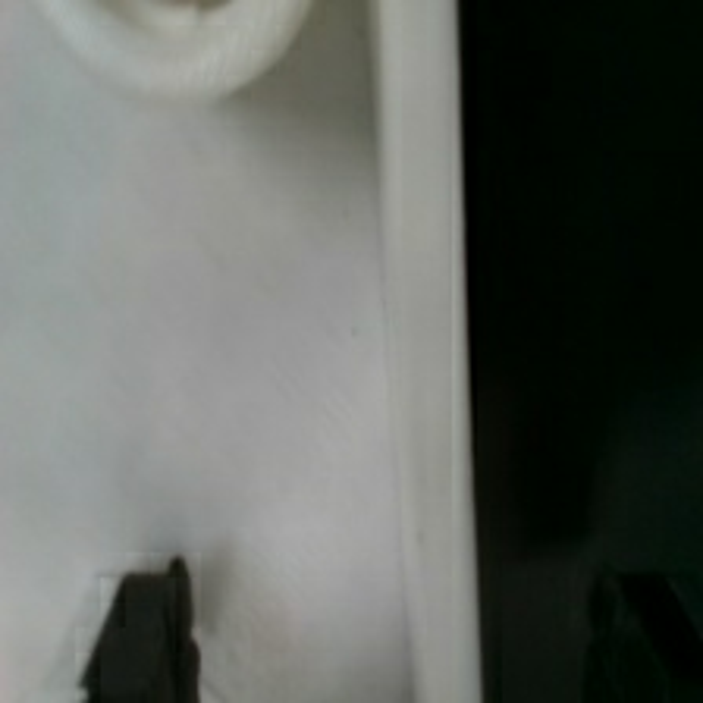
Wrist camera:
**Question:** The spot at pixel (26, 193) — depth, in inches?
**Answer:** around 3.0 inches

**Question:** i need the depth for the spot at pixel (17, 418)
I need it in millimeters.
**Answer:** around 82 millimeters

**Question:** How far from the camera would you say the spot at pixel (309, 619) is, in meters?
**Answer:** around 0.093 meters

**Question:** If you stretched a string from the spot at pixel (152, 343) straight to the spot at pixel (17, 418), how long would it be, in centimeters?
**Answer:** around 2.3 centimeters

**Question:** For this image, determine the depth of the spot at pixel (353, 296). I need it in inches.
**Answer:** around 3.2 inches

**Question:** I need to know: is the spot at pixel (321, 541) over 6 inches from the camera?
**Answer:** no

